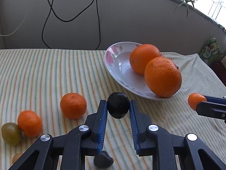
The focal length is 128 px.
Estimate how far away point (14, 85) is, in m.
0.175
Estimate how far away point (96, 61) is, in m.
0.288
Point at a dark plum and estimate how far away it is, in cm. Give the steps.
Position in the image: (118, 105)
Edge pixels: (118, 92), (118, 119)
Apparent size = 119 - 92 = 27 px
Physical size ≈ 2.6 cm
Distance = focal length · physical size / apparent size = 128 · 2.6 / 27 = 12.3 cm
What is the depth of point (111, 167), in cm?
13.3
